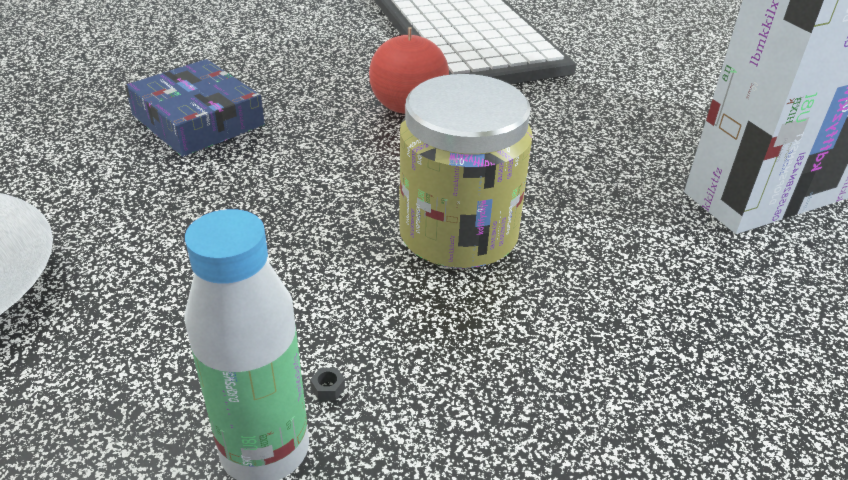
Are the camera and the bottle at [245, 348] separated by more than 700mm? no
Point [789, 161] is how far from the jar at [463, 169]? about 229mm
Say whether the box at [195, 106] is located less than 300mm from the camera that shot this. no
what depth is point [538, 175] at about 567mm
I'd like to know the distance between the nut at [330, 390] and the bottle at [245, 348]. about 103mm
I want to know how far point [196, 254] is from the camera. about 276mm
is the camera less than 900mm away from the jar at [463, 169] yes
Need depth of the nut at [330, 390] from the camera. about 390mm
